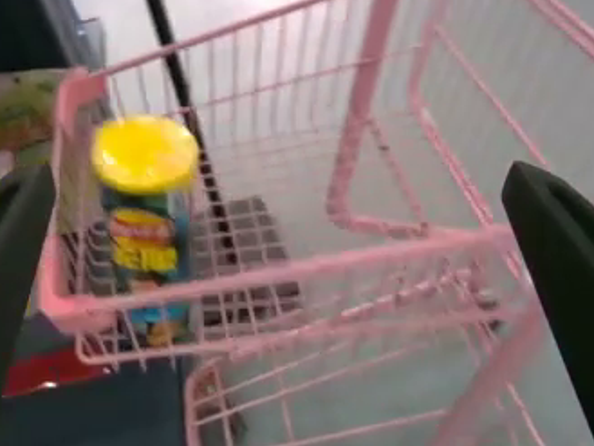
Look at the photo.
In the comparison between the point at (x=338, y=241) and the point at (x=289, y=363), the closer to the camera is the point at (x=289, y=363).
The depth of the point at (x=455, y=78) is 1.7 m.
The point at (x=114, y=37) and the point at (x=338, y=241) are 1.2 m apart.
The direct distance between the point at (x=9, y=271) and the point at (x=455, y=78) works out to 1.7 m.
